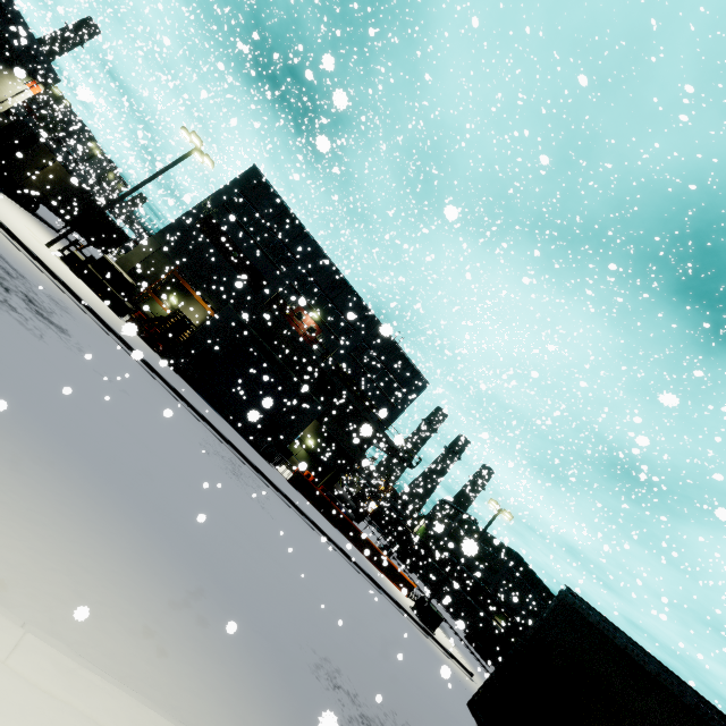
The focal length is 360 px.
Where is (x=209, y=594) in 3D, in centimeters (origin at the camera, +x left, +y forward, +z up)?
(266, 628, -401)

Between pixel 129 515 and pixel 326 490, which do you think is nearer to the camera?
pixel 129 515

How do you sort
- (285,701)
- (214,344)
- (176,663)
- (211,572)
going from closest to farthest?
(176,663)
(285,701)
(211,572)
(214,344)

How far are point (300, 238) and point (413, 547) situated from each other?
64.9 meters

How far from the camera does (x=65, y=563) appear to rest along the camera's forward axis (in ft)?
14.1

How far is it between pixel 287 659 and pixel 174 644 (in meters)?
2.93

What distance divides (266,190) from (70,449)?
95.7 ft

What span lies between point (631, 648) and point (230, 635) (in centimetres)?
639

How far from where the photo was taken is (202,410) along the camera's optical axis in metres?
18.5

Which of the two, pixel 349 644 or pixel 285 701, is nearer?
pixel 285 701

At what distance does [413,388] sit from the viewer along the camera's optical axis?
34656mm

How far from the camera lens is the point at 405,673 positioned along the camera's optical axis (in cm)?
1226

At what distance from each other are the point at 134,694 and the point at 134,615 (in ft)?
3.63

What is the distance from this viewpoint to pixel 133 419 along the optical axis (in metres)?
10.1

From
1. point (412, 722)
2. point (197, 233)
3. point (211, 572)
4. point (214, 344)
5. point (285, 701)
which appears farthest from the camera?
point (197, 233)

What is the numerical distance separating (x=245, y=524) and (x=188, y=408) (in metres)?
8.24

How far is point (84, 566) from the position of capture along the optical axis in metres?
4.48

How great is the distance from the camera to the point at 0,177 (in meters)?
21.5

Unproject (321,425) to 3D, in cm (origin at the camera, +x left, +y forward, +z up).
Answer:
(371, 3256, -565)

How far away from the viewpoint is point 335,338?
3284 centimetres

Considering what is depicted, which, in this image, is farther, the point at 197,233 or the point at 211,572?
the point at 197,233

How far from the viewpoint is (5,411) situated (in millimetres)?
5645

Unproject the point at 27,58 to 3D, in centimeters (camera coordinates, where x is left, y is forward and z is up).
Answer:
(3555, 3850, 3230)
